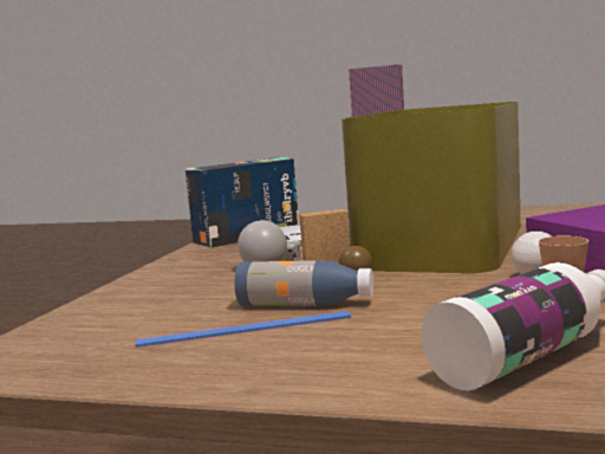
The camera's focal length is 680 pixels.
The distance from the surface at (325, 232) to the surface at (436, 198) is 150 mm.
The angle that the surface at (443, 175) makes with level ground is 90 degrees.
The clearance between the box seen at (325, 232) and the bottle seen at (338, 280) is 90 mm.
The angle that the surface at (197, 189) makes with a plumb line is 0 degrees.
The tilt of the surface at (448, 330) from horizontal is 90 degrees.
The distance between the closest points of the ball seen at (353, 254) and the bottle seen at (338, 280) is 65 mm.
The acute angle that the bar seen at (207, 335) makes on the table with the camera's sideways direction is 11 degrees.
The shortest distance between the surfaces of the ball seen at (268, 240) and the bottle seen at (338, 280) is 110 mm.
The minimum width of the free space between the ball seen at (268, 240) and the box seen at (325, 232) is 40 mm.
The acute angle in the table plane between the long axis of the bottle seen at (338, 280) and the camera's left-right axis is 14 degrees.
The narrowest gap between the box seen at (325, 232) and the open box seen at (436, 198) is 9 mm.
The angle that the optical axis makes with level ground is 10 degrees.
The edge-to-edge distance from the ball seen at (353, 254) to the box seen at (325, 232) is 15 mm.
